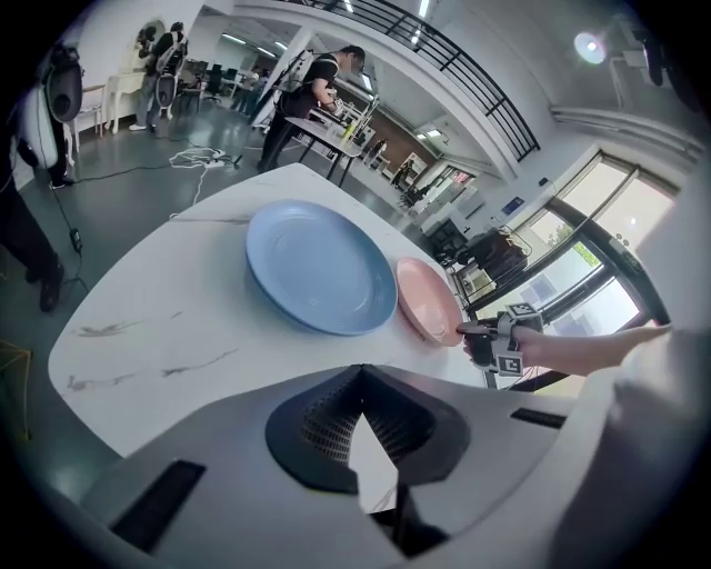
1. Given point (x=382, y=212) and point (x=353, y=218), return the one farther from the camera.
Point (x=382, y=212) is the more distant one.
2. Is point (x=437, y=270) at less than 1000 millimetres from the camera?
yes
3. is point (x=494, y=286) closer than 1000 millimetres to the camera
no
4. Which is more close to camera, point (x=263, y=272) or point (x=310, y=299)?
Point (x=263, y=272) is closer.
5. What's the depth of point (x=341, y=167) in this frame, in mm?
That's 3543 millimetres.
